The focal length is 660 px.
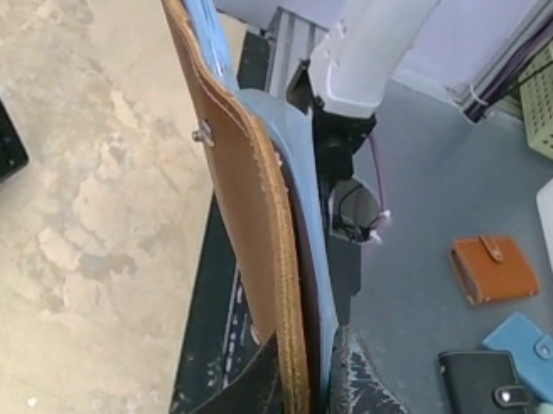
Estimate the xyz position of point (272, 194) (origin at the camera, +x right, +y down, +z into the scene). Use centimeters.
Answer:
(0.0, -0.2, 11.8)

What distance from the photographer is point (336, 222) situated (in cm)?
68.9

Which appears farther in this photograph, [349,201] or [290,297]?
[349,201]

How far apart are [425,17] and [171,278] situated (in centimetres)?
30.6

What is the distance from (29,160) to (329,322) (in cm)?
52.8

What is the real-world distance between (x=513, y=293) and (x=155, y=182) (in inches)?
15.96

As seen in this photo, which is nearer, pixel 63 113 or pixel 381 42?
pixel 381 42

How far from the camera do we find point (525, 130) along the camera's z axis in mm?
954

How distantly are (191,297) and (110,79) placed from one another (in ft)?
0.836

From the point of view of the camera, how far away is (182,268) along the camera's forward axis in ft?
1.964

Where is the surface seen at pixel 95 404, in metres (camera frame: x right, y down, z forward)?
(-0.133, 0.147, 0.500)

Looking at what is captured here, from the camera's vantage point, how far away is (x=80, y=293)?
21.58 inches

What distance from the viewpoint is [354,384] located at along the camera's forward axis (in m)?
0.103

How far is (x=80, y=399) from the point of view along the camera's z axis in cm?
49.8

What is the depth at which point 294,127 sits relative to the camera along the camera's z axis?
0.140 meters

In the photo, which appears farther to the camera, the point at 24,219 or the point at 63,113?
the point at 63,113

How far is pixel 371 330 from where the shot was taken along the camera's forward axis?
63.0 cm
